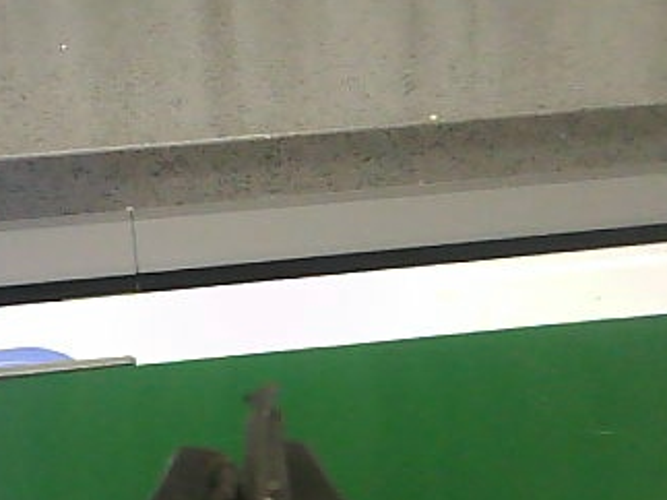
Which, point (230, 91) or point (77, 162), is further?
point (230, 91)

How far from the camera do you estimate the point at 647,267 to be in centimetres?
61.5

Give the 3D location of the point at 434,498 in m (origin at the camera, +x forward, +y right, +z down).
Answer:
(0.353, 0.035, 0.086)

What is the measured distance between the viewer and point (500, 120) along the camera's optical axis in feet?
1.881

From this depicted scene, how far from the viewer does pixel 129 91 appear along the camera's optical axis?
24.47 inches

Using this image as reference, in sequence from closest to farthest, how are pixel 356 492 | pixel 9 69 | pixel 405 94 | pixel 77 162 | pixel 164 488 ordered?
pixel 164 488 → pixel 356 492 → pixel 77 162 → pixel 405 94 → pixel 9 69

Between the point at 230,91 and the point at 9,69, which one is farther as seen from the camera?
the point at 9,69

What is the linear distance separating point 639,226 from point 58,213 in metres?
0.348

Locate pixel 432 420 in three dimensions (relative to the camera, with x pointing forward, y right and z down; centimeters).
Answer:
(38.9, 3.7, 6.5)

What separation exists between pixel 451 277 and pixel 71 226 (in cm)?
22.4

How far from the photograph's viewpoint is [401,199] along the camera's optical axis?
0.595 m

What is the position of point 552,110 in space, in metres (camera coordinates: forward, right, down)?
(0.578, 0.120, -0.077)

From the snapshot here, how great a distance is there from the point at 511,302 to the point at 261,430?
474 millimetres

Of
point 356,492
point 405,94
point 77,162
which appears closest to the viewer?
point 356,492

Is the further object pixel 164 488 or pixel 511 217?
pixel 511 217

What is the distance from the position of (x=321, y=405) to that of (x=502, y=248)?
26.1 centimetres

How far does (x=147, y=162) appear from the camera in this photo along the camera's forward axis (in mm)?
555

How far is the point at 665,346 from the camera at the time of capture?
1.405 feet

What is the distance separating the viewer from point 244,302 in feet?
1.913

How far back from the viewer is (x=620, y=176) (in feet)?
1.997

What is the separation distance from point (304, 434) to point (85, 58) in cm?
38.3

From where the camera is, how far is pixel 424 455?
37.2 cm

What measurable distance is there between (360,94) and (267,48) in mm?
111
